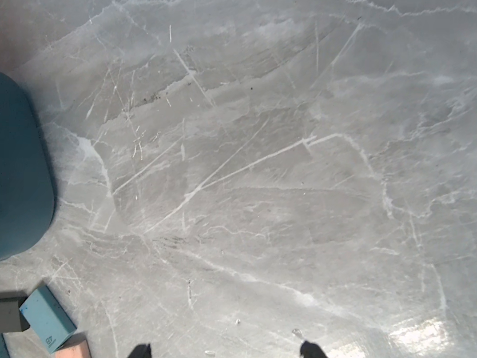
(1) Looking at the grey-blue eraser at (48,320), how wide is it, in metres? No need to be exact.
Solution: 0.03 metres or so.
